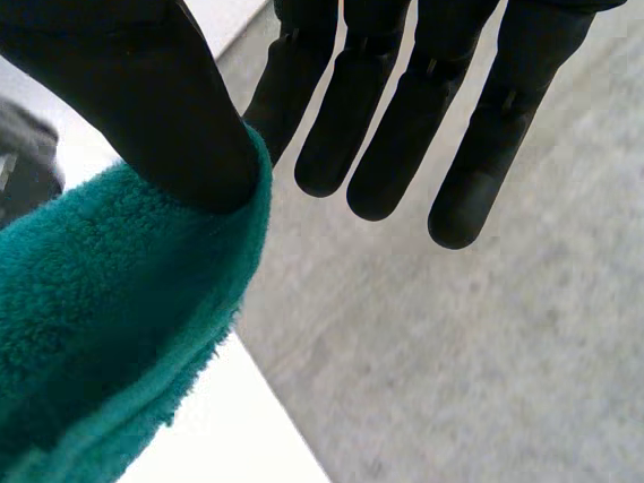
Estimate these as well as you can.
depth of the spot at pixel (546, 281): 24 in
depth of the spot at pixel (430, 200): 27 in
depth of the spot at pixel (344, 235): 29 in
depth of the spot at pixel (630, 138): 23 in
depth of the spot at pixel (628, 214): 23 in
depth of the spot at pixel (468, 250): 26 in
